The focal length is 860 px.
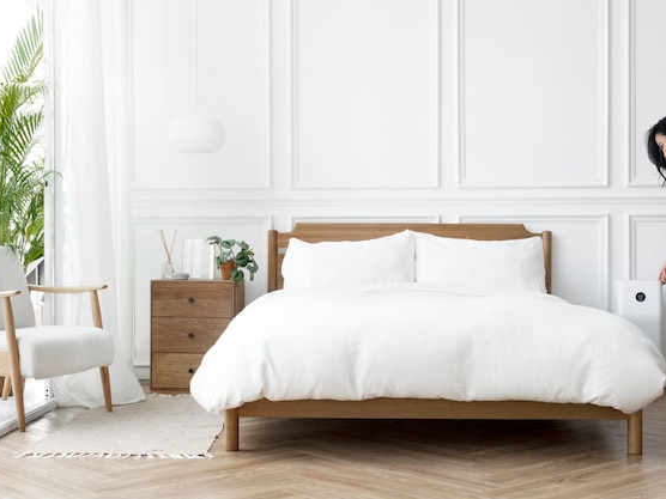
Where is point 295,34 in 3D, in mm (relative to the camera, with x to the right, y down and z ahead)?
(-245, -1398, 5581)

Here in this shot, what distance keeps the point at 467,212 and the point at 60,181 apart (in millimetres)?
2487

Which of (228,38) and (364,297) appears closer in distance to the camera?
(364,297)

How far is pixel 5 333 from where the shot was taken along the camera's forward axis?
401cm

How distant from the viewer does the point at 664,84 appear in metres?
5.38

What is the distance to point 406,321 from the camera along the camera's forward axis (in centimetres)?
342

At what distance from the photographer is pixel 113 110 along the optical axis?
5105 mm

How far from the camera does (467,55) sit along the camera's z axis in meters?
5.49

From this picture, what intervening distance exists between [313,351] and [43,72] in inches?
96.0

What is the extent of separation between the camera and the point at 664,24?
212 inches

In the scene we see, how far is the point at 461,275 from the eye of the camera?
4.93 metres

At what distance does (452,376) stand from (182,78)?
3.20 meters

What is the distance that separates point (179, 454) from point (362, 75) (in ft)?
9.68

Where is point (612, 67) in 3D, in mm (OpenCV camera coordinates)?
(1768, -1151, 5418)

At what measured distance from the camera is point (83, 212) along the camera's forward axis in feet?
15.3

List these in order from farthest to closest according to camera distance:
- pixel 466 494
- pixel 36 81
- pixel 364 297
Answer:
pixel 36 81 > pixel 364 297 > pixel 466 494

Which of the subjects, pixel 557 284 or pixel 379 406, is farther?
pixel 557 284

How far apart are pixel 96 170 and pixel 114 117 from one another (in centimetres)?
55

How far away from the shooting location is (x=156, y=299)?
5110mm

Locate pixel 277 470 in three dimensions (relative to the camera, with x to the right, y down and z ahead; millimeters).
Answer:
(-209, 834, 3239)

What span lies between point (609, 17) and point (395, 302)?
2.86 metres

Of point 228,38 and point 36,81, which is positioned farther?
point 228,38

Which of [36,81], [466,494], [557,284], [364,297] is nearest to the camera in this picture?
[466,494]
